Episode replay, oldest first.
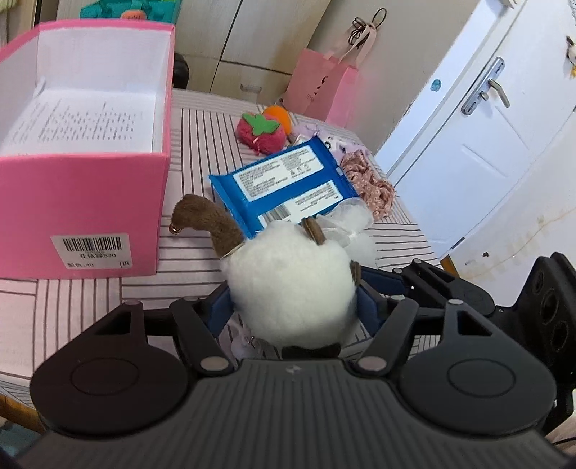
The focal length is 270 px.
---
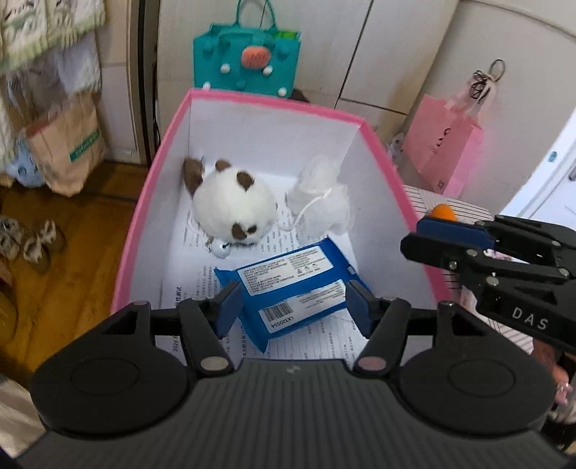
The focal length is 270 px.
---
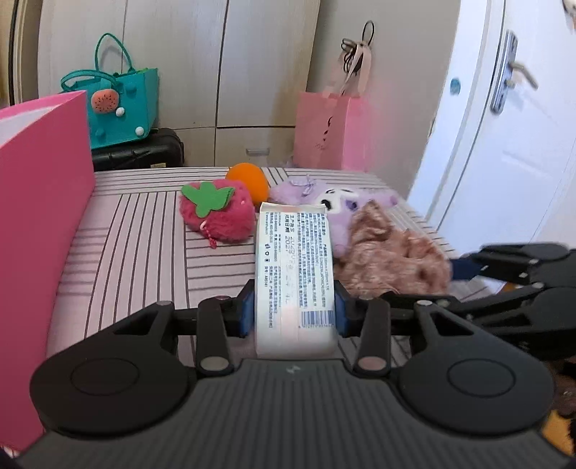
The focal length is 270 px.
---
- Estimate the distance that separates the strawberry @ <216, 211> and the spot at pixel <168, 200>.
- approximately 9 centimeters
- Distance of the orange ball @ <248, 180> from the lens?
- approximately 25 centimeters
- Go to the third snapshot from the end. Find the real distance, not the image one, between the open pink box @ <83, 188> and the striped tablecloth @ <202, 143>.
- approximately 22 centimeters
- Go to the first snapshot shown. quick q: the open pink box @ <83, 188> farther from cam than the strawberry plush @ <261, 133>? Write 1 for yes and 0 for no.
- 0
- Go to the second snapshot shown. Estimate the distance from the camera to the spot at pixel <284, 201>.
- approximately 33 centimeters
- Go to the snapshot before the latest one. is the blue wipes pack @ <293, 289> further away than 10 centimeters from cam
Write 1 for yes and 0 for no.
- 1
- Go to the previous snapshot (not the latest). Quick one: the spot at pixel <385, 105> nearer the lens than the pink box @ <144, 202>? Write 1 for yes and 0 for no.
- 0
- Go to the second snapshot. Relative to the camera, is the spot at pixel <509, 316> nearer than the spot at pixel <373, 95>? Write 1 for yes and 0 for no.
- 1
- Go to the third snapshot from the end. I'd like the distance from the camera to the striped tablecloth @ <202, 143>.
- approximately 30 centimeters
